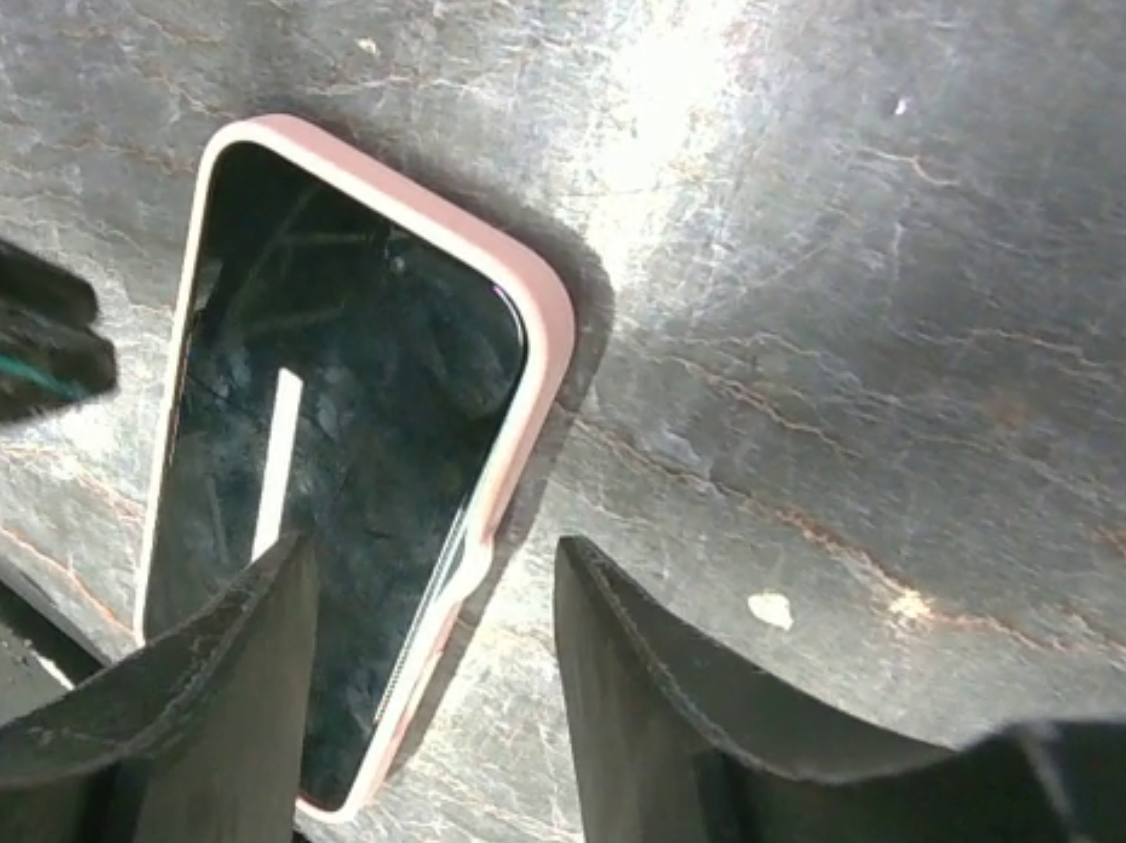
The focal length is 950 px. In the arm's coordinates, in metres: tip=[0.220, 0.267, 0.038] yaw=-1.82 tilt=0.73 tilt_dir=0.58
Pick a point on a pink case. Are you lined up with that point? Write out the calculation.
Pink case: pixel (429, 216)
Where the gripper would land if lowered vertically: (488, 517)
Error right in the picture ≈ -0.011 m
Error up in the picture ≈ 0.049 m
Picture right, in the arm's axes = (cos(yaw), sin(yaw)) = (cos(-1.82), sin(-1.82)) = (-0.247, -0.969)
Picture up, in the arm's axes = (-sin(yaw), cos(yaw)) = (0.969, -0.247)
Move = error right * picture right + error up * picture up = -0.011 * (-0.247, -0.969) + 0.049 * (0.969, -0.247) = (0.050, -0.001) m
New position = tip + move = (0.220, 0.267) + (0.050, -0.001) = (0.270, 0.266) m
Length of the move = sqrt(0.050^2 + (-0.001)^2) = 0.050 m
Lined up (within 0.02 m)? 0.050 >= 0.02, so no
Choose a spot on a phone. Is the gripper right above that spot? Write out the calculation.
Phone: pixel (369, 362)
Where the gripper would land if lowered vertically: (488, 517)
Error right in the picture ≈ -0.024 m
Error up in the picture ≈ 0.023 m
Picture right, in the arm's axes = (cos(yaw), sin(yaw)) = (cos(-1.82), sin(-1.82)) = (-0.247, -0.969)
Picture up, in the arm's axes = (-sin(yaw), cos(yaw)) = (0.969, -0.247)
Move = error right * picture right + error up * picture up = -0.024 * (-0.247, -0.969) + 0.023 * (0.969, -0.247) = (0.028, 0.018) m
New position = tip + move = (0.220, 0.267) + (0.028, 0.018) = (0.248, 0.285) m
Length of the move = sqrt(0.028^2 + 0.018^2) = 0.033 m
Lined up (within 0.02 m)? 0.033 >= 0.02, so no
